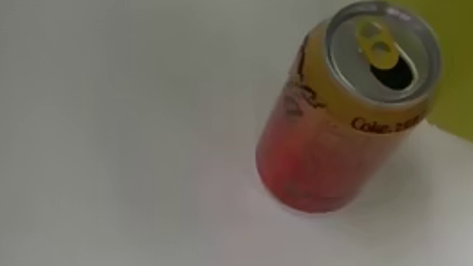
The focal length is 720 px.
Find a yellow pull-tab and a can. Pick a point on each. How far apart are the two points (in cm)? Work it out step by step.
Yellow pull-tab: at (379, 47), depth ≈ 30.5 cm
Can: at (352, 91), depth ≈ 29.8 cm
Gap across the image ≈ 2.4 cm
Depth gap = 30.5 - 29.8 = 0.7 cm
Total distance = sqrt(gap across the image^2 + depth gap^2) = sqrt(2.4^2 + 0.7^2) = 2.5 cm
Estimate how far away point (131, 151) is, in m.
0.402
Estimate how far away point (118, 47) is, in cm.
42.8
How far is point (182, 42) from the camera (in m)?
0.437
